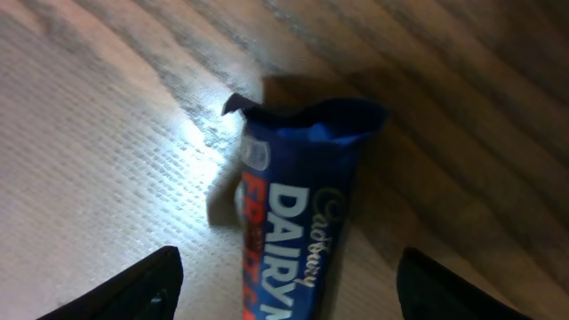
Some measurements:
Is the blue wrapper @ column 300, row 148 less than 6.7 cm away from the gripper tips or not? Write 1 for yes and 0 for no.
1
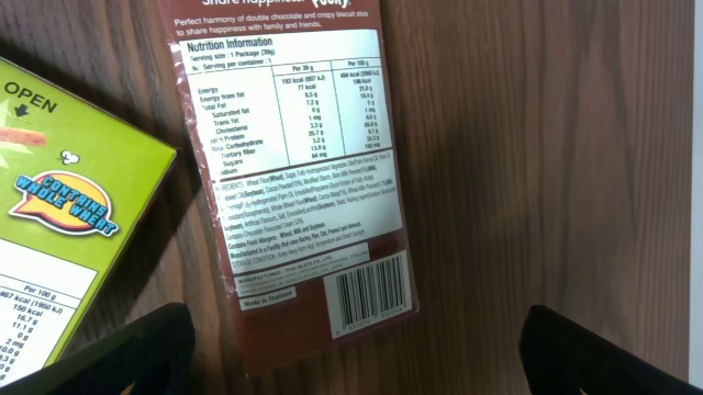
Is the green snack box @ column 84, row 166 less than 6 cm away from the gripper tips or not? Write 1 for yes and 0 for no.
0
